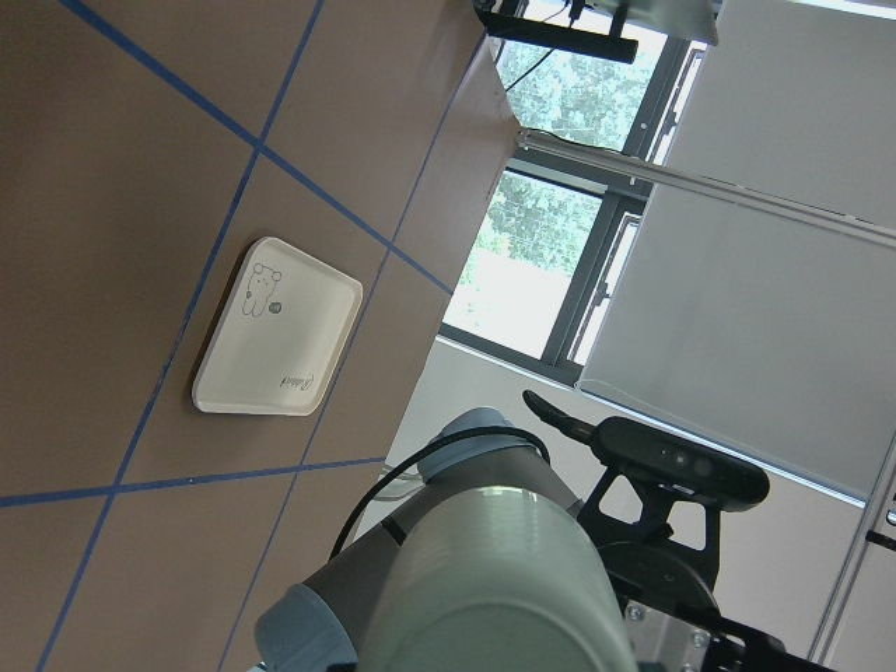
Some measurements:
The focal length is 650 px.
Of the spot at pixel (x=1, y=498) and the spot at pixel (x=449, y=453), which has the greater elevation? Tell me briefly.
The one that's higher is the spot at pixel (x=449, y=453).
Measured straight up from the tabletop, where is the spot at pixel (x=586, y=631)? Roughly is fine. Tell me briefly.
Relative to the tabletop, the height of the spot at pixel (x=586, y=631) is 19 in.
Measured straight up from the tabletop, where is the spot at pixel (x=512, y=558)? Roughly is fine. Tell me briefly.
Measured up from the tabletop, the spot at pixel (x=512, y=558) is at 18 in.
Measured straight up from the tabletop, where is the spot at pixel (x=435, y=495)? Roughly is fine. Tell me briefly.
The spot at pixel (x=435, y=495) is 14 in above the tabletop.
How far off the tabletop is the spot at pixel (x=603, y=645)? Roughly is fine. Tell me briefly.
Measured up from the tabletop, the spot at pixel (x=603, y=645) is at 19 in.
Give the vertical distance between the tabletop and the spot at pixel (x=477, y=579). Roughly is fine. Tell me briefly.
The spot at pixel (x=477, y=579) is 18 in above the tabletop.
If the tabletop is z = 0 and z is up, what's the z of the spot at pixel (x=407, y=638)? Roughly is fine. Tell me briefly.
Relative to the tabletop, the height of the spot at pixel (x=407, y=638) is 17 in.
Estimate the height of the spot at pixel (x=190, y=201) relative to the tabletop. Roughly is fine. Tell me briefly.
The spot at pixel (x=190, y=201) is 0 in above the tabletop.
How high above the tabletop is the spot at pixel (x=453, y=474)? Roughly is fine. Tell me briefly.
Measured up from the tabletop, the spot at pixel (x=453, y=474) is at 14 in.
